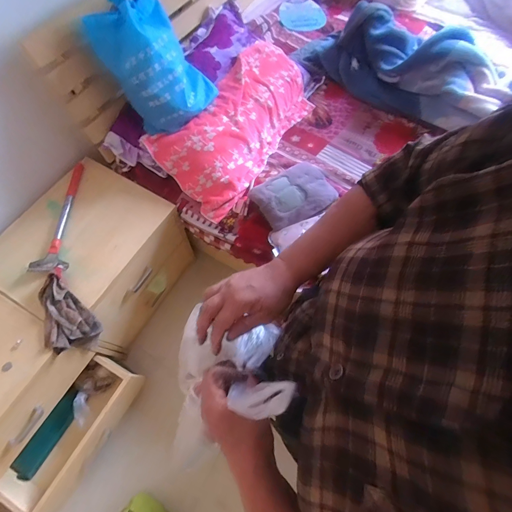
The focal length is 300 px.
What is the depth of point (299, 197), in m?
0.917
